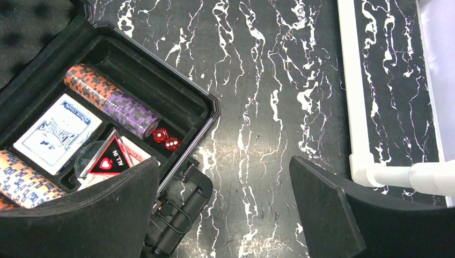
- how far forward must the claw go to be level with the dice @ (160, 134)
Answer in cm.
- Still 13 centimeters.
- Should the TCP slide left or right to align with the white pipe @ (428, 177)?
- Pretty sure it's right.
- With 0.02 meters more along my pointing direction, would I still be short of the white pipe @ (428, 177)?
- yep
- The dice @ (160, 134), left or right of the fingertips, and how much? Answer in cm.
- My estimate is 9 centimeters left.
